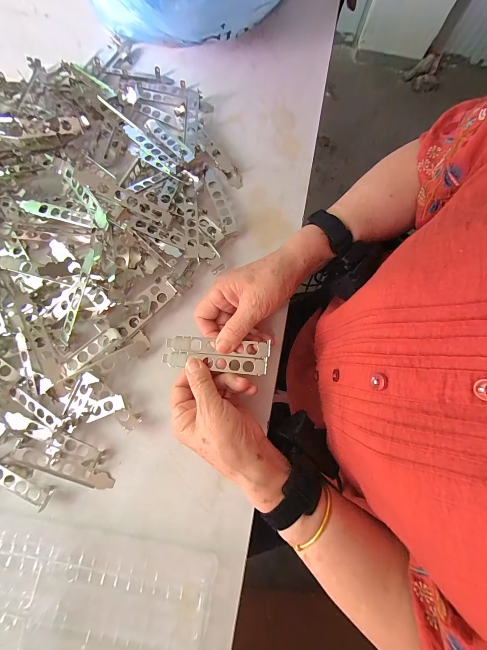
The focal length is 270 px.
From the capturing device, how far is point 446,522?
159 millimetres

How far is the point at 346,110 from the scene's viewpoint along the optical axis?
1.235 meters

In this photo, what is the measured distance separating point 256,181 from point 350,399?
324 mm

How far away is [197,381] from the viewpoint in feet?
0.918

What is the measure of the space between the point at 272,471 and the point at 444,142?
377 mm

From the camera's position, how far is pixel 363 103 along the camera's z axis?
1253 millimetres

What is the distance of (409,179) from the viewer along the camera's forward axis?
0.292 m

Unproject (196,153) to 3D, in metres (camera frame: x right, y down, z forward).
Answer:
(-0.068, -0.246, 0.380)

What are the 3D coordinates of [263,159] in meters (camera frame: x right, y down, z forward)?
(0.030, -0.247, 0.397)

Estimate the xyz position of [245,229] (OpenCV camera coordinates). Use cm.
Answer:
(0.3, -13.5, 37.5)

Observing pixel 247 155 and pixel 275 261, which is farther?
pixel 247 155

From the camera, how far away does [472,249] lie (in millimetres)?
161

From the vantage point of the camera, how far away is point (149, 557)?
297mm

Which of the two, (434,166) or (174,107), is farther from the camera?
(174,107)

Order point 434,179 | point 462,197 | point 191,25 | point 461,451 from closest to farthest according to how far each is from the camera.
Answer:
point 461,451 → point 462,197 → point 434,179 → point 191,25

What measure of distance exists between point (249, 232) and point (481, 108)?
259 millimetres

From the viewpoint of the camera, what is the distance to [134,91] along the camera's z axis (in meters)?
0.390

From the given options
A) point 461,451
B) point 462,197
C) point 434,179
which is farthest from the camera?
point 434,179

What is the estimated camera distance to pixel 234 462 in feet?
0.806

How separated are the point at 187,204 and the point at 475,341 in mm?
343

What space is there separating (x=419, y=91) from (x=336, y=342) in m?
1.678

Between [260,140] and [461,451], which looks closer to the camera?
[461,451]

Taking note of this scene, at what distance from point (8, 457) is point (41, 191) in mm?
341
